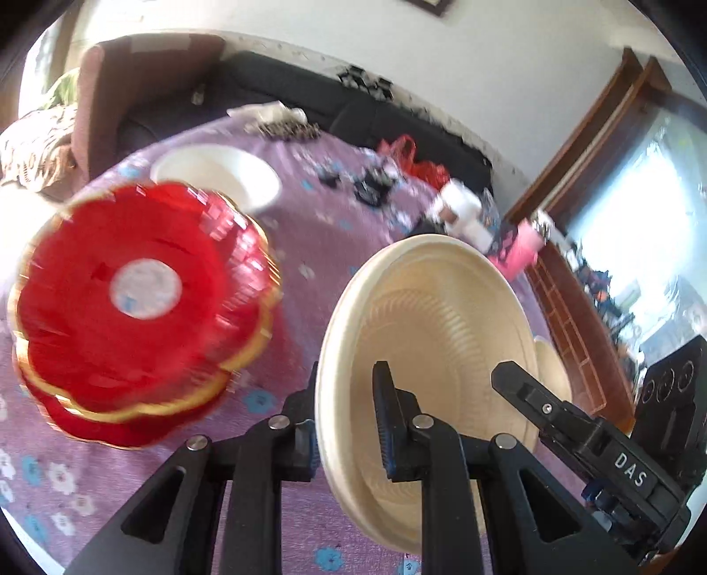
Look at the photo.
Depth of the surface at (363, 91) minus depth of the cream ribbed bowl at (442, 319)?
106.3 centimetres

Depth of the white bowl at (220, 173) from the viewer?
29.9 centimetres

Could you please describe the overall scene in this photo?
A black gripper marked "DAS" is holding a cream bowl over a table covered with a purple floral cloth. Red dishes with gold scalloped rims, a white bowl and various small items are also on the table. A dark sofa stands against the wall behind it, and there is a wooden-framed glass surface on the right.

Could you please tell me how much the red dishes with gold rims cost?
I'm sorry, but their price can't be determined from this photo.

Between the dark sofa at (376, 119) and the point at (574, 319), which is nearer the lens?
The point at (574, 319)

